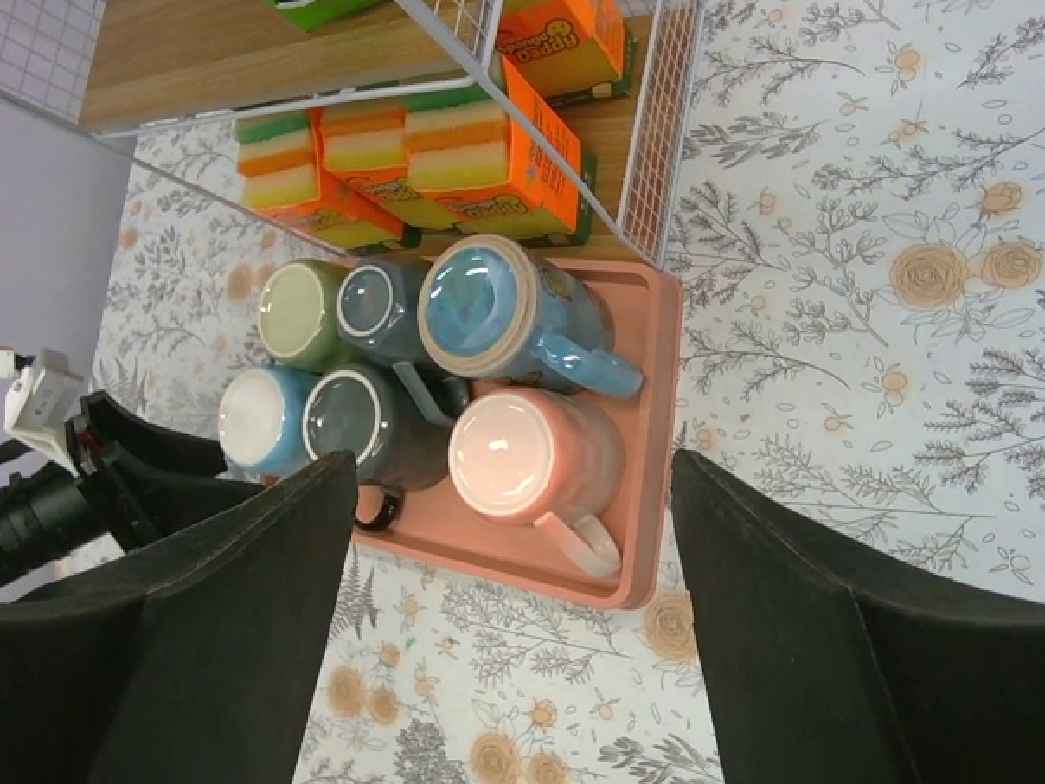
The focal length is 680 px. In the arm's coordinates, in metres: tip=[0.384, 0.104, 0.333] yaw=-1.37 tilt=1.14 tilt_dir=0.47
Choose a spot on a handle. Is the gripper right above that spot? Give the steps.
Handle: at (583, 540)
Where the gripper would land: (767, 494)
Error right in the image ≈ -0.093 m
Error up in the image ≈ -0.027 m
Image right, in the arm's axes = (cos(yaw), sin(yaw)) = (cos(-1.37), sin(-1.37)) = (0.199, -0.980)
Image up, in the arm's axes = (-sin(yaw), cos(yaw)) = (0.980, 0.199)
Move = error right * image right + error up * image up = -0.093 * (0.199, -0.980) + (-0.027) * (0.980, 0.199) = (-0.045, 0.086) m
Goal = tip + move = (0.384, 0.104) + (-0.045, 0.086) = (0.339, 0.190) m
Distance to move = sqrt((-0.045)^2 + 0.086^2) = 0.097 m
Lined up (within 0.02 m)? 0.097 >= 0.02, so no
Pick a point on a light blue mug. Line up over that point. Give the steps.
Light blue mug: at (262, 407)
Where the gripper would land: (767, 494)
Error right in the image ≈ -0.334 m
Error up in the image ≈ 0.064 m
Image right, in the arm's axes = (cos(yaw), sin(yaw)) = (cos(-1.37), sin(-1.37)) = (0.199, -0.980)
Image up, in the arm's axes = (-sin(yaw), cos(yaw)) = (0.980, 0.199)
Move = error right * image right + error up * image up = -0.334 * (0.199, -0.980) + 0.064 * (0.980, 0.199) = (-0.004, 0.340) m
Goal = tip + move = (0.384, 0.104) + (-0.004, 0.340) = (0.380, 0.444) m
Distance to move = sqrt((-0.004)^2 + 0.340^2) = 0.340 m
Already lined up (within 0.02 m)? 0.340 >= 0.02, so no
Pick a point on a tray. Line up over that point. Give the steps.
Tray: at (438, 532)
Where the gripper would land: (767, 494)
Error right in the image ≈ -0.238 m
Error up in the image ≈ -0.027 m
Image right, in the arm's axes = (cos(yaw), sin(yaw)) = (cos(-1.37), sin(-1.37)) = (0.199, -0.980)
Image up, in the arm's axes = (-sin(yaw), cos(yaw)) = (0.980, 0.199)
Move = error right * image right + error up * image up = -0.238 * (0.199, -0.980) + (-0.027) * (0.980, 0.199) = (-0.074, 0.228) m
Goal = tip + move = (0.384, 0.104) + (-0.074, 0.228) = (0.310, 0.332) m
Distance to move = sqrt((-0.074)^2 + 0.228^2) = 0.240 m
Already lined up (within 0.02 m)? 0.240 >= 0.02, so no
